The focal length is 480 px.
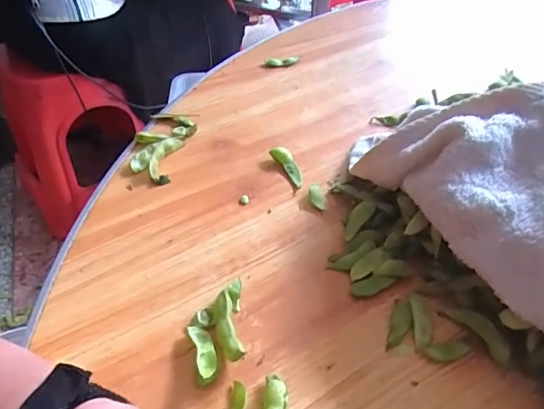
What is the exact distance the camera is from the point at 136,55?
116.2 cm

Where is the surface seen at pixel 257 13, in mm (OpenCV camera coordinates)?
(-67, -884, 2204)

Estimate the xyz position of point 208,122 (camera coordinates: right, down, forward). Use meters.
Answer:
(-0.062, -0.081, 0.469)

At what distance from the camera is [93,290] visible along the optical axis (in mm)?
330

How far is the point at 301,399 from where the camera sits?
0.909 ft

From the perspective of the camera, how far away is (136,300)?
1.063 ft

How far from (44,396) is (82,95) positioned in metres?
1.089

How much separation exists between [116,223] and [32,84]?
0.895 m

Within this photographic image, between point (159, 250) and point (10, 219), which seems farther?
point (10, 219)

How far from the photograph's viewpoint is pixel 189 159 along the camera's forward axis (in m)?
0.431

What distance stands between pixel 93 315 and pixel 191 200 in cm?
12.0

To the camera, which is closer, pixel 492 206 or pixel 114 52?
pixel 492 206

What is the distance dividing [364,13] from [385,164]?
1.245ft

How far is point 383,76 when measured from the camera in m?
0.532

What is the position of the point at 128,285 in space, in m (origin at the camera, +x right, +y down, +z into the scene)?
(-0.101, 0.057, 0.333)

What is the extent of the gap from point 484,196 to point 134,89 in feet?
3.694

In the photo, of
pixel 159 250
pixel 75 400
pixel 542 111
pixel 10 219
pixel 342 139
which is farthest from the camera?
pixel 10 219

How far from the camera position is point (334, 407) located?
274mm

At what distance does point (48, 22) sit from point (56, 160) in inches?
15.12

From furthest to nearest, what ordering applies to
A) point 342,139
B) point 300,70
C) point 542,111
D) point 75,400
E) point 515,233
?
point 300,70
point 342,139
point 542,111
point 515,233
point 75,400

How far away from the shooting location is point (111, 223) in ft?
1.234

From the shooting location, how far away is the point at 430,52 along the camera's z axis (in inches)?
23.50
